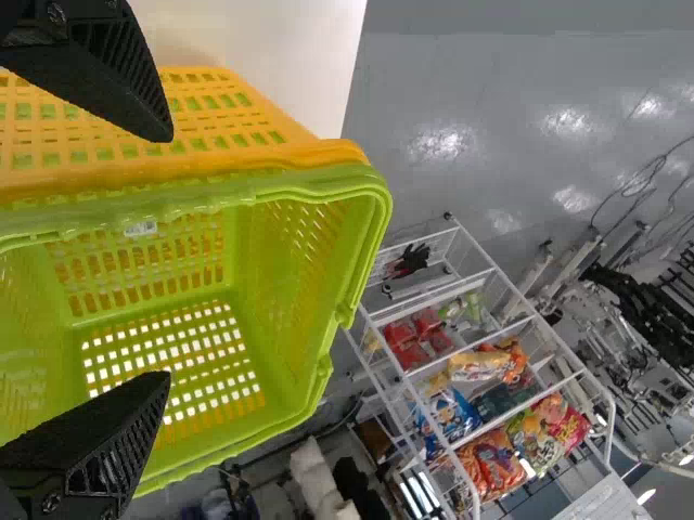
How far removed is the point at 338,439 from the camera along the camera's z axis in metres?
3.896

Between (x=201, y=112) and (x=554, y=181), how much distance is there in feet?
8.617

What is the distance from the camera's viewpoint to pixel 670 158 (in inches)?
123.73

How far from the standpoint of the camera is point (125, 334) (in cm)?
47.3

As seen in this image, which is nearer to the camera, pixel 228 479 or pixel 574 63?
pixel 574 63

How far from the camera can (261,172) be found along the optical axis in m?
0.216

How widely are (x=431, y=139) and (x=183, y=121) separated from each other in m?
1.550

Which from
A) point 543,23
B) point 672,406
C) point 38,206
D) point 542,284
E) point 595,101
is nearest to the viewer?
point 38,206

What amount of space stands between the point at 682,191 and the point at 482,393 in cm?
336.3

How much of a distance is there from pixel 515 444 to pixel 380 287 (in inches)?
39.88

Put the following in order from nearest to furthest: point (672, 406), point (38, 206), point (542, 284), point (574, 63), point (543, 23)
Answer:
point (38, 206) < point (543, 23) < point (574, 63) < point (672, 406) < point (542, 284)

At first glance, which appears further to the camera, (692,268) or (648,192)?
(692,268)

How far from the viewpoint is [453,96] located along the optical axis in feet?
5.207

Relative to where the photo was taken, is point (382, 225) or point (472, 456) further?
point (472, 456)

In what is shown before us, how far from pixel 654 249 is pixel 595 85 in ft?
13.368

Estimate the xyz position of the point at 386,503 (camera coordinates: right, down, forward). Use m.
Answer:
(0.345, 2.116, 3.610)

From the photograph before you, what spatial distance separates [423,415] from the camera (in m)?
1.565

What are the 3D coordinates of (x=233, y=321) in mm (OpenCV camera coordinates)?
(-137, 80, 519)

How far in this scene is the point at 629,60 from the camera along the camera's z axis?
195.8 centimetres

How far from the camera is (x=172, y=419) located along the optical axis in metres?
0.439

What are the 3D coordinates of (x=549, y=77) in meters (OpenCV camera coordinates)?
(0.853, -0.752, 1.775)

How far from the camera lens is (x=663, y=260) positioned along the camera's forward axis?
5.784 meters

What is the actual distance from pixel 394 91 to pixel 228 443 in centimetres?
127.3
